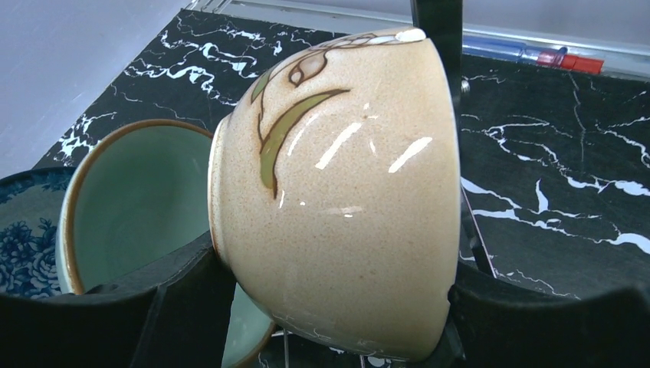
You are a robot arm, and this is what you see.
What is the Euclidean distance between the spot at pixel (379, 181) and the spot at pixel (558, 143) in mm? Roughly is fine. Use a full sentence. As the crow flies, the spot at pixel (379, 181) to the spot at pixel (558, 143) is 204 millimetres.
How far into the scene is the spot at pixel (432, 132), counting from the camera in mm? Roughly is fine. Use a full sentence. The photo places the spot at pixel (432, 132) at a depth of 73 millimetres.
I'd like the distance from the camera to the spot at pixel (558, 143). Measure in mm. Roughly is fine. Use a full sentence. The z-distance from the camera to the spot at pixel (558, 143) is 217 millimetres.
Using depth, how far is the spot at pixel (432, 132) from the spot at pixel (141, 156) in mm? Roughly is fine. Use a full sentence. The direct distance between the spot at pixel (432, 132) and the spot at pixel (141, 156) works out to 131 millimetres.
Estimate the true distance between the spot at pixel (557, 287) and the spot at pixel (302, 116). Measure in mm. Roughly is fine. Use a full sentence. Going straight from the spot at pixel (557, 287) to the spot at pixel (302, 116) covers 181 millimetres.
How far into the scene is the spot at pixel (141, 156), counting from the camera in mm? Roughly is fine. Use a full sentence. The estimated depth of the spot at pixel (141, 156) from the camera is 150 millimetres.
